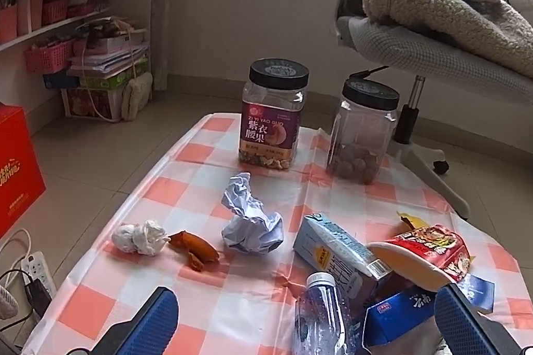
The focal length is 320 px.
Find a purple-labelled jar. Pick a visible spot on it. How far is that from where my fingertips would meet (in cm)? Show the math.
Where the fingertips would meet: pixel (306, 285), depth ≈ 13.1 cm
Purple-labelled jar: pixel (272, 121), depth ≈ 48.0 cm
Ahead = object depth - fingertip depth = 48.0 - 13.1 = 34.9 cm
Right of the fingertips ≈ -5.2 cm
Down from the fingertips ≈ -15.9 cm
Total distance = sqrt(ahead^2 + right^2 + down^2) = sqrt(34.9^2 + (-5.2)^2 + (-15.9)^2) = 38.7 cm
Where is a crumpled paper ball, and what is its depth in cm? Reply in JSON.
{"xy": [251, 219], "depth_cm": 34.9}
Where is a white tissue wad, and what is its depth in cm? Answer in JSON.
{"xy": [140, 237], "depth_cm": 33.4}
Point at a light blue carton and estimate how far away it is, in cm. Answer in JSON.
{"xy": [334, 250], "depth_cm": 34.9}
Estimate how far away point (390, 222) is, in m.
0.476
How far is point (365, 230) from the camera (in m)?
0.454
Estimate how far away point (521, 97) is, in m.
0.572
